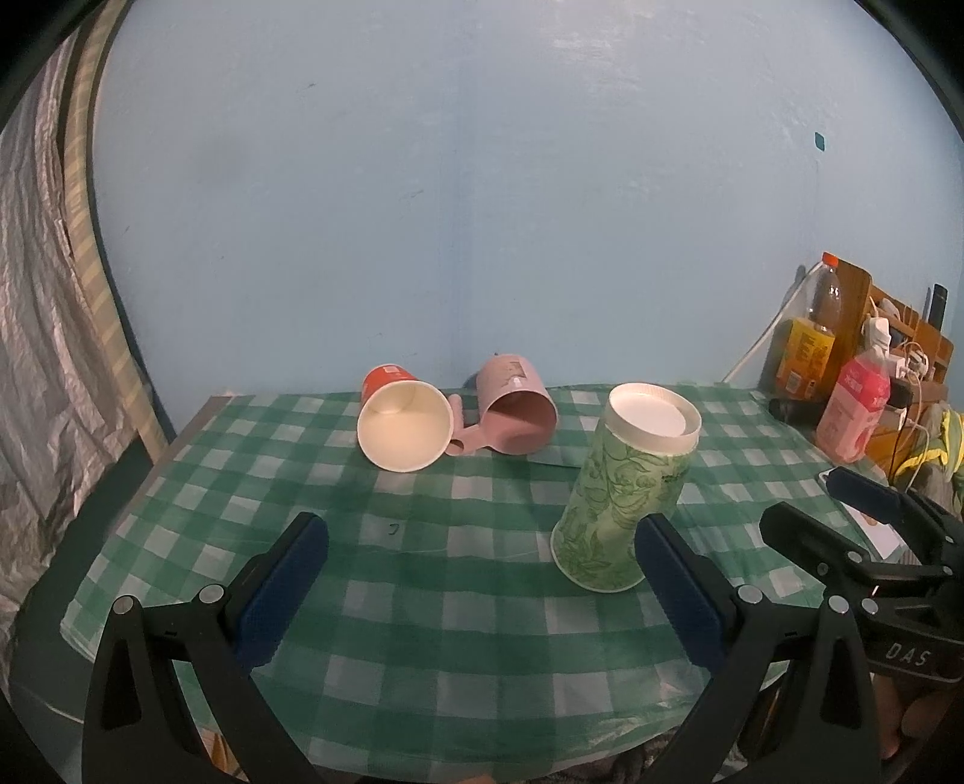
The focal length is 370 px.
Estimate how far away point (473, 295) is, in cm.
41.8
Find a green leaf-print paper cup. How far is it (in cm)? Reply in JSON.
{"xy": [647, 431], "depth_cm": 18.0}
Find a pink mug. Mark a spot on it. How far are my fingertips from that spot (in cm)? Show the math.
Where the fingertips would meet: pixel (479, 503), depth ≈ 13.1 cm
Pink mug: pixel (517, 409), depth ≈ 39.4 cm
Forward = object depth - fingertip depth = 39.4 - 13.1 = 26.3 cm
Right of the fingertips ≈ 4.0 cm
Down from the fingertips ≈ -3.2 cm
Total distance = √(forward² + right² + down²) = √(26.3² + 4.0² + (-3.2)²) = 26.8 cm
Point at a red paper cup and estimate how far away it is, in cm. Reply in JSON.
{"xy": [406, 423], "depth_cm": 36.9}
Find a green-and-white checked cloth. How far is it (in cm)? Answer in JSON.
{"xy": [440, 652], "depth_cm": 19.4}
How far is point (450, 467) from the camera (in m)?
0.347
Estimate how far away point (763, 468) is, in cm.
34.3
